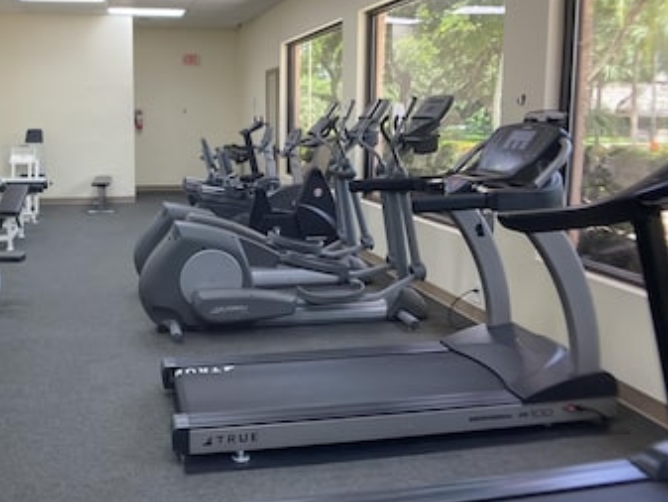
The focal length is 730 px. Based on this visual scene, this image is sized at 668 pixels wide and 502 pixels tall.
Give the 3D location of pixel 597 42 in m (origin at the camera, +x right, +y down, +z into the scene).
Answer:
(1.45, -1.17, 4.33)

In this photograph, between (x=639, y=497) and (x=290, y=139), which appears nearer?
(x=639, y=497)

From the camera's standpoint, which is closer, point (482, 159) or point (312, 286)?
point (482, 159)

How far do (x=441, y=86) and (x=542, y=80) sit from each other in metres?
1.99

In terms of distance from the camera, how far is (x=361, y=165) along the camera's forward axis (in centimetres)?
737

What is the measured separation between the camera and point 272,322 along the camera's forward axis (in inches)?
190

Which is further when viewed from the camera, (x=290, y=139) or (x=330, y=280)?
(x=290, y=139)

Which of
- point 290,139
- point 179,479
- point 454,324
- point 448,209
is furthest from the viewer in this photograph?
point 290,139

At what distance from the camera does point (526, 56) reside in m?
4.60

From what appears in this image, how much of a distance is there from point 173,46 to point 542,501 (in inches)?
471

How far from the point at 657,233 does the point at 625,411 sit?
1934mm

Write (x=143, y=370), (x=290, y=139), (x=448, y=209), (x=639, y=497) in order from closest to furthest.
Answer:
(x=639, y=497)
(x=448, y=209)
(x=143, y=370)
(x=290, y=139)

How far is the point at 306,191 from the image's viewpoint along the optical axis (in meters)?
5.90

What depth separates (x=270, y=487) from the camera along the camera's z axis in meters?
2.81

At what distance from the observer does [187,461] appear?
9.72 feet

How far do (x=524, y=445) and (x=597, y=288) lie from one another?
1.10 m

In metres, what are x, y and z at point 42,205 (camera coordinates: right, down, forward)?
(-4.60, -0.72, 10.94)

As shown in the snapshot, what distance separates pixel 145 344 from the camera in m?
4.47

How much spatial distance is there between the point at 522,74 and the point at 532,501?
2958mm

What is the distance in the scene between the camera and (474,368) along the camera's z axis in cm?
362

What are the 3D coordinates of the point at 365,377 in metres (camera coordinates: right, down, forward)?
(0.14, 0.59, 3.48)

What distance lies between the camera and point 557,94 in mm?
4462

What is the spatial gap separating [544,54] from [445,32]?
1.91 m
